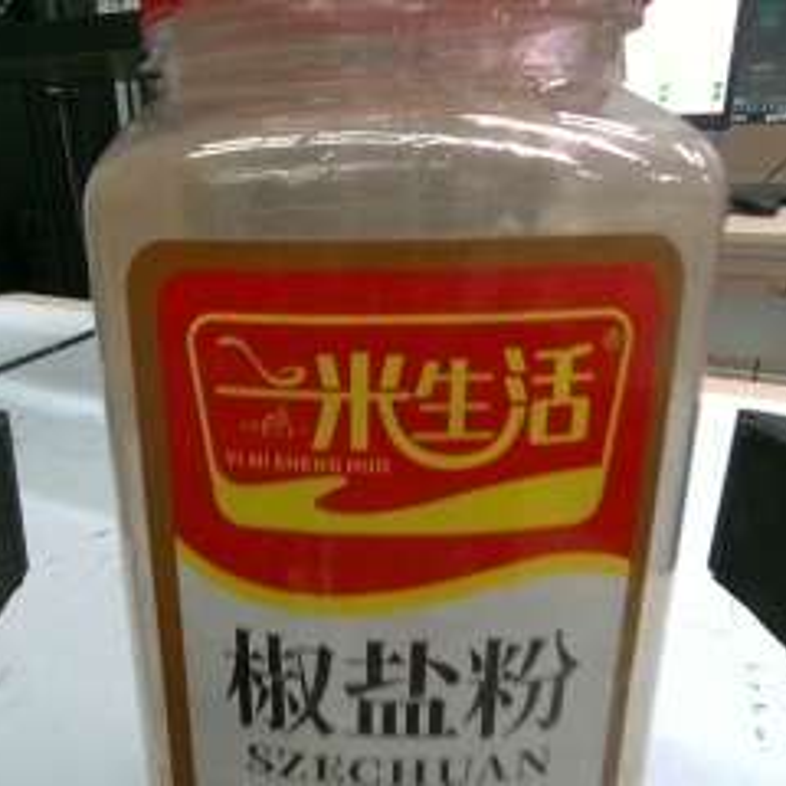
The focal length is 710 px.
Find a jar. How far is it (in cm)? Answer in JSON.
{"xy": [404, 217], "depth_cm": 6.5}
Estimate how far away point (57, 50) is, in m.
0.313
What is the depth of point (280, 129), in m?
0.068
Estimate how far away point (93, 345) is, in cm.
59.4
